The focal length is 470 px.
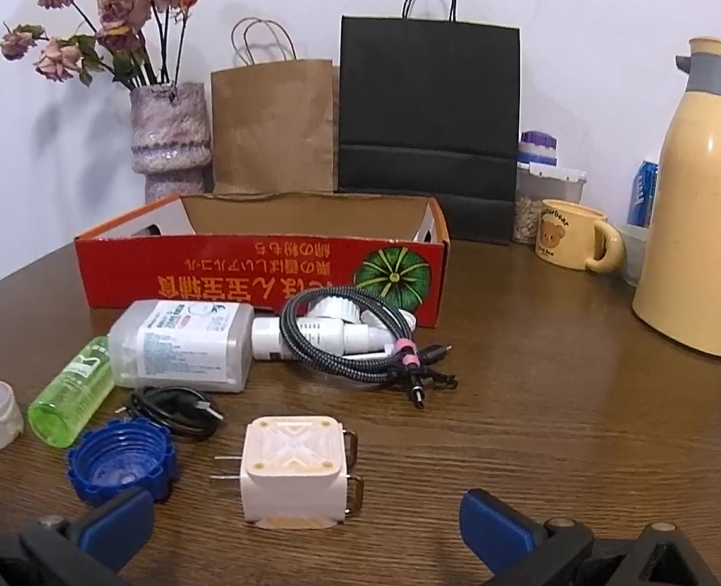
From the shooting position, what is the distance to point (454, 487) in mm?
208

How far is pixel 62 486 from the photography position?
18.5 centimetres

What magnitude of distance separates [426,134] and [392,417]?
479 millimetres

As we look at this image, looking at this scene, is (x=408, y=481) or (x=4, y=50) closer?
(x=408, y=481)

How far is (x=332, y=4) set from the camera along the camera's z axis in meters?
0.671

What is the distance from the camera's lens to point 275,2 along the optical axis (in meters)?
0.676

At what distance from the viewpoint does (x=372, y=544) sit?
0.173m

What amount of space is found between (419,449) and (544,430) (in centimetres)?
8.0

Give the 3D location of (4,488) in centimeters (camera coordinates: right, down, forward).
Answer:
(-18.4, 9.4, 17.6)

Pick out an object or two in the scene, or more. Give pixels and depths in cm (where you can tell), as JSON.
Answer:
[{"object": "clear labelled bottle", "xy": [183, 346]}, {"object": "blue cap", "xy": [122, 460], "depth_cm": 19.6}, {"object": "open red cardboard box", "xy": [262, 283], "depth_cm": 37.1}, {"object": "cream thermos jug", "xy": [708, 215]}, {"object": "yellow mug", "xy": [568, 234], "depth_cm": 56.8}, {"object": "white plug adapter", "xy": [295, 472], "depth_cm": 16.8}]

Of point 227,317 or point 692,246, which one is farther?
point 692,246

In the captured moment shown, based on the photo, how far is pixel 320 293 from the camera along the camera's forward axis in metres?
0.318

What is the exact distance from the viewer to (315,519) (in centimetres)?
17.6

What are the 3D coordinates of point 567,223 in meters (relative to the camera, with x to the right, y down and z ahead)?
(0.268, -0.099, 0.566)

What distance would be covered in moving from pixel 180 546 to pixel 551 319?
1.195ft

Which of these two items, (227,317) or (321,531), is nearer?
(321,531)

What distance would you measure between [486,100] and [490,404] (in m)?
0.478

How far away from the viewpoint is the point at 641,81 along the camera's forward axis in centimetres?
64.7
